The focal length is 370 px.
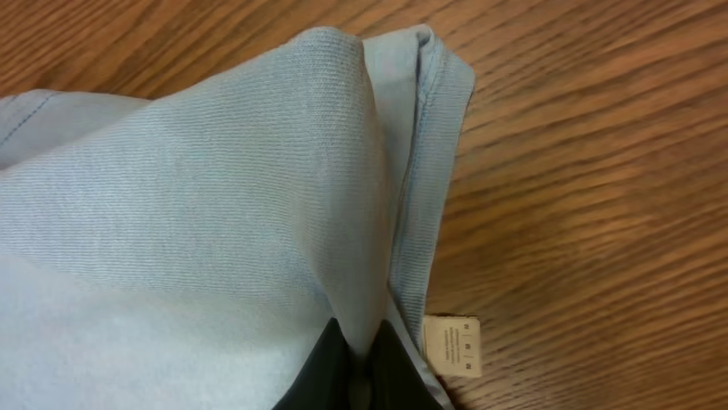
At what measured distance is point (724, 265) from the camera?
138 mm

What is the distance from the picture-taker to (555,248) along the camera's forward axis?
0.15m

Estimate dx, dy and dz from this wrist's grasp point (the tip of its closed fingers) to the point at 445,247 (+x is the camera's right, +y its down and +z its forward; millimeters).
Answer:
(37, -16, 65)

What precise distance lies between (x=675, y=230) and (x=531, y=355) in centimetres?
7.4

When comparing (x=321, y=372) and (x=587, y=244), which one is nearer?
(x=321, y=372)

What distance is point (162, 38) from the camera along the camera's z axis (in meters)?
0.18

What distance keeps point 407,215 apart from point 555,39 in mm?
92

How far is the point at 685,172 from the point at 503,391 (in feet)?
0.37

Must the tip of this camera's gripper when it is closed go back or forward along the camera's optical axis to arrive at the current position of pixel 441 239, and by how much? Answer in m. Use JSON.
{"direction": "forward", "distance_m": 0.065}

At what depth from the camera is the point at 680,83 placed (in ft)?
0.45

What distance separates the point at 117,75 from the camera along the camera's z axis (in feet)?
0.62

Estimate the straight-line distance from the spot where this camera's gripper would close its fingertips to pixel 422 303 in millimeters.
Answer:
68

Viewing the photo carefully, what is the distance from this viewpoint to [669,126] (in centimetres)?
14.0

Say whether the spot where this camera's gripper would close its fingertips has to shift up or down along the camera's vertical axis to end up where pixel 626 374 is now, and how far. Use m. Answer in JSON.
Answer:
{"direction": "down", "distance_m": 0.034}

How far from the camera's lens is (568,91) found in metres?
0.15

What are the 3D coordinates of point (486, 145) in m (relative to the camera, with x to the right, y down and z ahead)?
(0.052, -0.024, 0.154)

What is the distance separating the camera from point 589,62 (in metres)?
0.14

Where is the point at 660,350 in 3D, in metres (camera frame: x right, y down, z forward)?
(0.118, 0.058, 0.144)

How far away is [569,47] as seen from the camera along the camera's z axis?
146 millimetres

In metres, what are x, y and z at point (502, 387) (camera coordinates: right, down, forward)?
(0.060, 0.079, 0.157)

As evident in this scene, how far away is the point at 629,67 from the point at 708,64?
0.084 feet

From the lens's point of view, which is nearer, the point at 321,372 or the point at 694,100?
the point at 321,372

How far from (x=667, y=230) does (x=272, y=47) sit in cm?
18.3
